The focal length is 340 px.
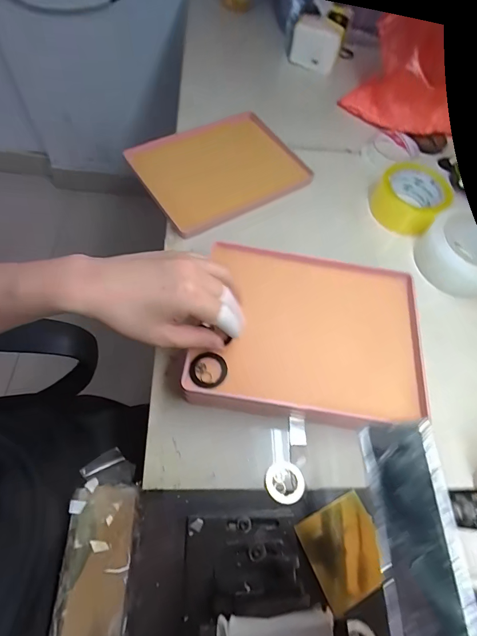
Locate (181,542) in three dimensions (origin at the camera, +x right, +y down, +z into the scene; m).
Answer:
(-0.052, 0.202, 0.310)

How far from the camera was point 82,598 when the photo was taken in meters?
0.289

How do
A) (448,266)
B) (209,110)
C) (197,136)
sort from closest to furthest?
(448,266) → (197,136) → (209,110)

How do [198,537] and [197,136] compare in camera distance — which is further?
[197,136]

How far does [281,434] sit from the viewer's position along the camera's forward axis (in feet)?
1.210

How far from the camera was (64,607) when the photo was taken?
11.21 inches

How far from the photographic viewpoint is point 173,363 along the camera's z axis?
0.392 m

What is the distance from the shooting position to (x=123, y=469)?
34.4cm

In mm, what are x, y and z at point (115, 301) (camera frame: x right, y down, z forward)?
(-95, -13, 267)

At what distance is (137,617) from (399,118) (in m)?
0.778

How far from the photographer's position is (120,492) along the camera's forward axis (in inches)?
12.90

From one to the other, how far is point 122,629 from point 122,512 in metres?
0.085

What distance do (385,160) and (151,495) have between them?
60.4 centimetres

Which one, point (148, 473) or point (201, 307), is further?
point (148, 473)

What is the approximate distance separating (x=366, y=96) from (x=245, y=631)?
0.781 meters

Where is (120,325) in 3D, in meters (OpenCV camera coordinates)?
(-0.095, 0.006, 0.279)

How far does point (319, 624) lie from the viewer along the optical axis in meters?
0.236

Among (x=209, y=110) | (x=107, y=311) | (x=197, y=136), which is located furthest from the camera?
(x=209, y=110)

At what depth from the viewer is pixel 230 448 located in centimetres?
36.1

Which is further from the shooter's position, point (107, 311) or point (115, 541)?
point (115, 541)

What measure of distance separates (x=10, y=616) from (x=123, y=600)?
8.3 cm

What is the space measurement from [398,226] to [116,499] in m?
0.533

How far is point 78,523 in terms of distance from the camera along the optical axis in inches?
12.26
